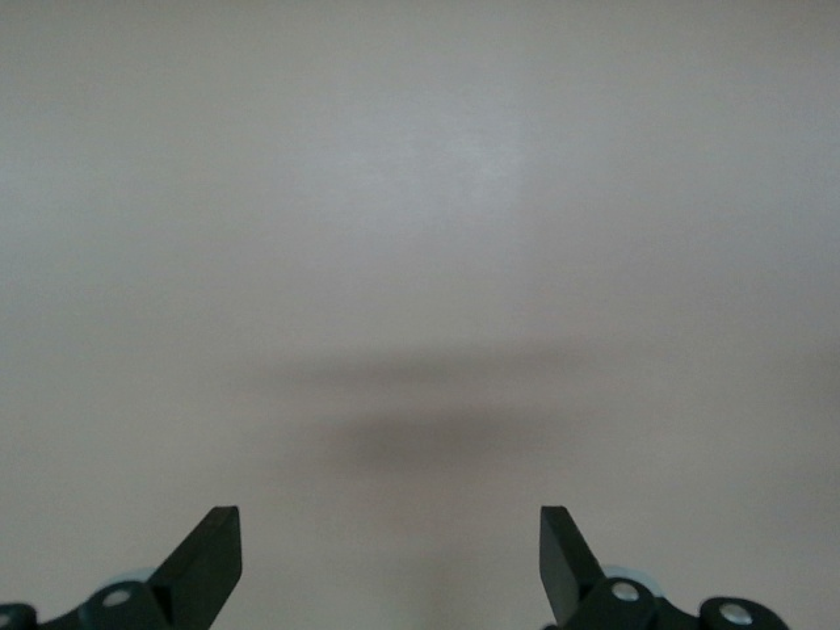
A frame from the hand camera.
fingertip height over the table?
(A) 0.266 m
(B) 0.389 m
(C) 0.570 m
B
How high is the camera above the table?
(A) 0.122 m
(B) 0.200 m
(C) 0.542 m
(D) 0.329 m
C
